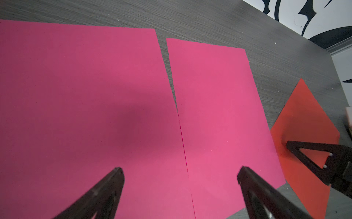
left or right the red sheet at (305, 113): right
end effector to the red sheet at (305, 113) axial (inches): 9.4
